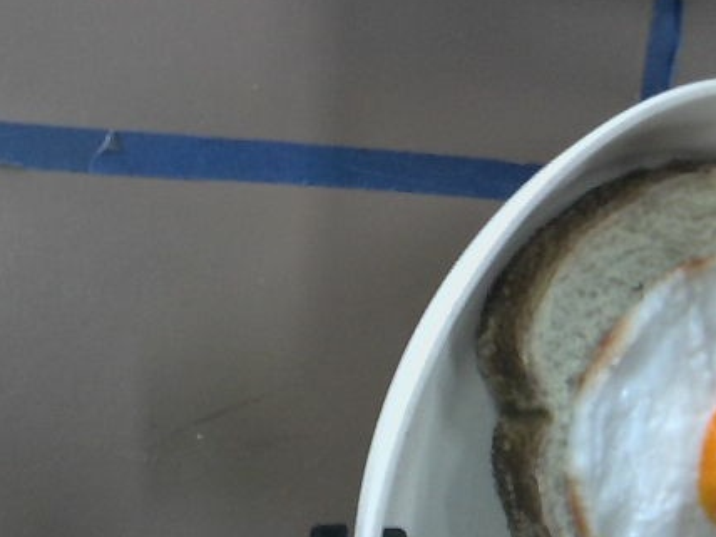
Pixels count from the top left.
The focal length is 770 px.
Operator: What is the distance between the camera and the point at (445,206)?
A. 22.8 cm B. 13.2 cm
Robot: A. 22.8 cm
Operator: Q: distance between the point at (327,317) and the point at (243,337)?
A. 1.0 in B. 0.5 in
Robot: A. 1.0 in
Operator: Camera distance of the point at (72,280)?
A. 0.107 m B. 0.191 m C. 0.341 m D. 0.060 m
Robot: B. 0.191 m
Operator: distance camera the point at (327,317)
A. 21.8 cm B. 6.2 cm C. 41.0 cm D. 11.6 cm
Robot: A. 21.8 cm
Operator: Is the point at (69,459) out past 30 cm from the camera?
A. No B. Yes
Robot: A. No
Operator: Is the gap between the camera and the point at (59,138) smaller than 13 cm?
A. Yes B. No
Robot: B. No
